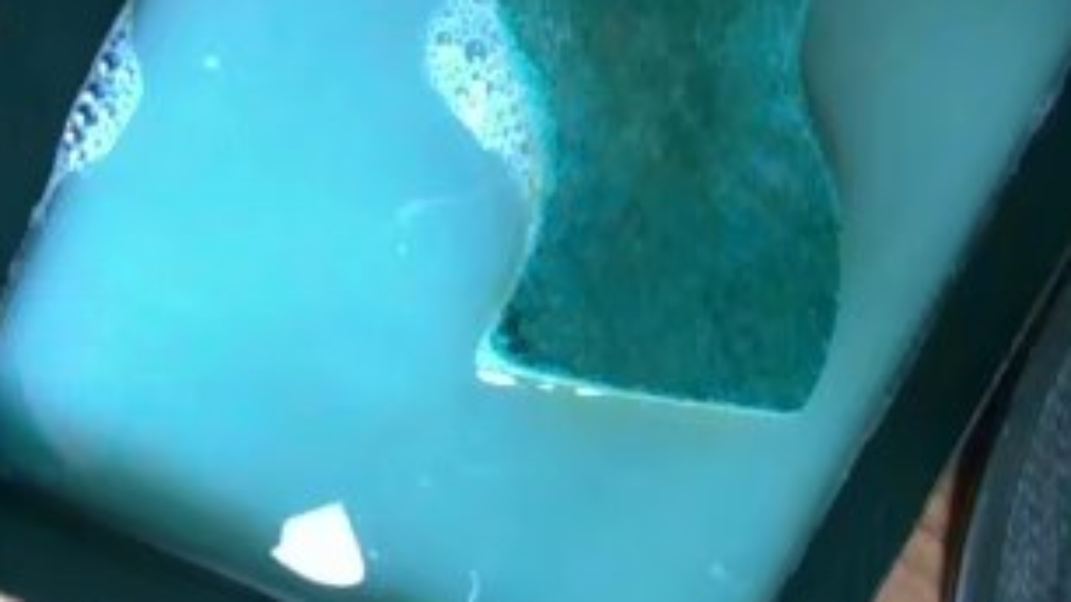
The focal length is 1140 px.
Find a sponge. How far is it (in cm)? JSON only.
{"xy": [666, 131], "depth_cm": 22.2}
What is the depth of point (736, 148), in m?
0.224
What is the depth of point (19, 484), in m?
0.236
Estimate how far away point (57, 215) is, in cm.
22.6
